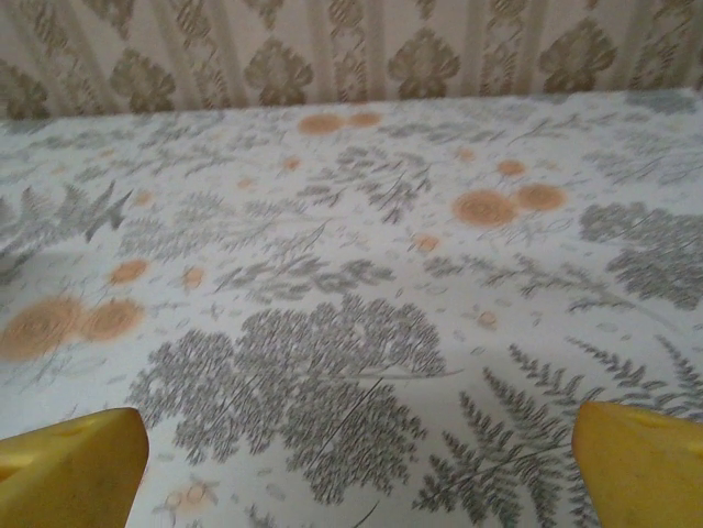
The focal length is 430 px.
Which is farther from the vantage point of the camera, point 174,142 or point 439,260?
point 174,142

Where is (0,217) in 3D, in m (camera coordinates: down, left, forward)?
(-0.036, 0.273, 0.326)

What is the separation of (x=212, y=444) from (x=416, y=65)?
14.54 inches

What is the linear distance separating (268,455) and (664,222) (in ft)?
0.89

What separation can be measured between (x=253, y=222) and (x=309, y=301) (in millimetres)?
86

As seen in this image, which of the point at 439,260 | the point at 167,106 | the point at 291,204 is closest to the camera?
the point at 439,260

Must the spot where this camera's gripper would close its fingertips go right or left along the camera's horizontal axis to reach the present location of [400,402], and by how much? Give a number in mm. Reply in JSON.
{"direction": "right", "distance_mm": 20}

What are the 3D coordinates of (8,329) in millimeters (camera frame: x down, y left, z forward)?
(38, 201, 246)

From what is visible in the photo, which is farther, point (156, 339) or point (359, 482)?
point (156, 339)

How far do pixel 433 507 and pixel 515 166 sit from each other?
24.8 centimetres

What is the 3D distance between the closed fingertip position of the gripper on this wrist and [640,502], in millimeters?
53

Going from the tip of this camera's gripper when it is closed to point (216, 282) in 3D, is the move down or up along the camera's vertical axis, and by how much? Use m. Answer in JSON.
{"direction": "up", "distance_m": 0.024}

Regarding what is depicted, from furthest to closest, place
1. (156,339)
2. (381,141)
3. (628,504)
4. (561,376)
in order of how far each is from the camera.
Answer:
1. (381,141)
2. (156,339)
3. (561,376)
4. (628,504)

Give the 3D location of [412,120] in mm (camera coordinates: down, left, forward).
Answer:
(-129, -52, 385)

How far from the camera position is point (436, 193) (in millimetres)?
307

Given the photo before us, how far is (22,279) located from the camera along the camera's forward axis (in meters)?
0.28

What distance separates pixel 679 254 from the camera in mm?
249

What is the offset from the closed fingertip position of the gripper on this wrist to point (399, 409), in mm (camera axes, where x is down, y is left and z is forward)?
(31, -19, 101)

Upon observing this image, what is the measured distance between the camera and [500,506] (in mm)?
164

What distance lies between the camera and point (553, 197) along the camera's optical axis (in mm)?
294

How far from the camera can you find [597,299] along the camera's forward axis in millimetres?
230

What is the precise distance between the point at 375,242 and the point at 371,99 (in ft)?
0.72

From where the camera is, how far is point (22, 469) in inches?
2.72

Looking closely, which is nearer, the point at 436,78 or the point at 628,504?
the point at 628,504

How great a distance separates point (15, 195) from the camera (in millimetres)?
347

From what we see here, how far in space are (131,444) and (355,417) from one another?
119 millimetres

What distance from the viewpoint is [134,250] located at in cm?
28.7
